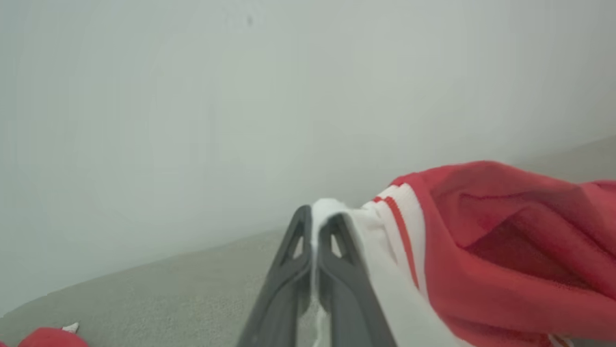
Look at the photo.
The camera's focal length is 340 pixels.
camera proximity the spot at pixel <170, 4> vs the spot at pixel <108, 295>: the spot at pixel <108, 295>
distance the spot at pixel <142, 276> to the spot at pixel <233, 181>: 20.6 cm
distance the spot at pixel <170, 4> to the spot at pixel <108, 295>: 36.8 cm
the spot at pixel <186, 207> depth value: 52.4 cm
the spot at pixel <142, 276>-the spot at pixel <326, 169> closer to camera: the spot at pixel <142, 276>
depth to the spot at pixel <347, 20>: 50.1 cm
